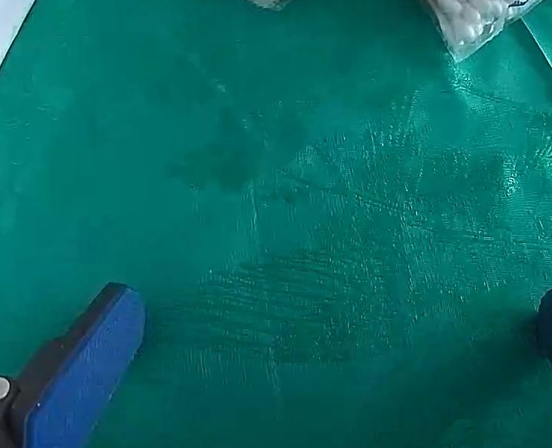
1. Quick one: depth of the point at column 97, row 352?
97 mm
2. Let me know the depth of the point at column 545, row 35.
164 mm
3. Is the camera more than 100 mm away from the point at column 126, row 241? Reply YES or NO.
YES
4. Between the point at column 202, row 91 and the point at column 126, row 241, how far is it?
63 mm
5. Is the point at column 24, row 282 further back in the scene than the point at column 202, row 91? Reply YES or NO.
NO
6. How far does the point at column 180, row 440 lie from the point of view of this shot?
111 mm
